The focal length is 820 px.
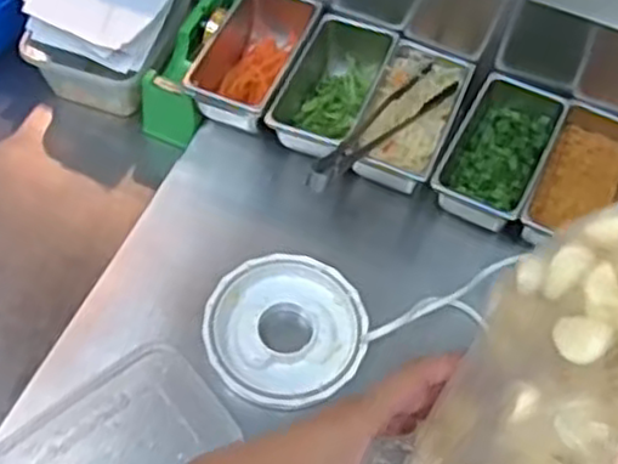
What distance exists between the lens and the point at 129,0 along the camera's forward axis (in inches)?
29.40

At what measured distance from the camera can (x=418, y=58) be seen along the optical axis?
2.398 ft

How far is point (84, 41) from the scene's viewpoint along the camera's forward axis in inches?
28.76

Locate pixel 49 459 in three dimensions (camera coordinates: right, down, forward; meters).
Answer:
(-0.186, 0.163, 0.588)

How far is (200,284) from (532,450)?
1.309ft

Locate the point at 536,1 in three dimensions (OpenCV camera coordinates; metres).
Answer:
(0.204, -0.206, 0.744)

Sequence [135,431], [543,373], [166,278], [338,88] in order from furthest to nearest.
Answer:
[338,88]
[166,278]
[135,431]
[543,373]

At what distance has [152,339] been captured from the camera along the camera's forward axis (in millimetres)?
640

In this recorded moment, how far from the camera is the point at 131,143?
2.582ft

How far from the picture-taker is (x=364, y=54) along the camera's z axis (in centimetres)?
75.5

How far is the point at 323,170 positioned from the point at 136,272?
17.9 centimetres

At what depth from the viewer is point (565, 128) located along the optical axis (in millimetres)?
709

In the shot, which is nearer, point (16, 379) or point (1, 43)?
point (16, 379)

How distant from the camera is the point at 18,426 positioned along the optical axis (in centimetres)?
59.8

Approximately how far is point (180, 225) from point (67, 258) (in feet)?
0.329

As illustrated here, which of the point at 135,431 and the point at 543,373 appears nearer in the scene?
the point at 543,373

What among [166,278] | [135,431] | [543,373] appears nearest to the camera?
[543,373]

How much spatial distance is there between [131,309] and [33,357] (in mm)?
88

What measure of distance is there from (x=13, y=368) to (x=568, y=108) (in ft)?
1.650

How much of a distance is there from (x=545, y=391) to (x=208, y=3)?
1.837 ft

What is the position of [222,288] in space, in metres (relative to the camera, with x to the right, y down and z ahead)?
(-0.068, 0.044, 0.645)

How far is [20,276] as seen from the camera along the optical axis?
68.8cm
